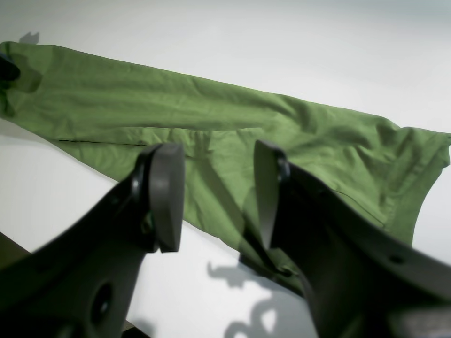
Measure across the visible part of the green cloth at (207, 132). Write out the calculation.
Physical span ≈ 18.9 cm
Endpoints: (188, 221), (219, 82)
Span in pixels = √((219 − 188)² + (221 − 82)²) = 142 px
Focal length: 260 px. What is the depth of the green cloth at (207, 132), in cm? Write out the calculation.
Distance = focal length × physical span / span in pixels = 260 × 18.9 / 142 = 34.6 cm
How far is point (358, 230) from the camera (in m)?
0.06
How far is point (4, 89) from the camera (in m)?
0.42
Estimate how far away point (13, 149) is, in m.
0.38
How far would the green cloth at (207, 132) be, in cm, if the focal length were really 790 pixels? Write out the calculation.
Distance = focal length × physical span / span in pixels = 790 × 18.9 / 142 = 105.1 cm
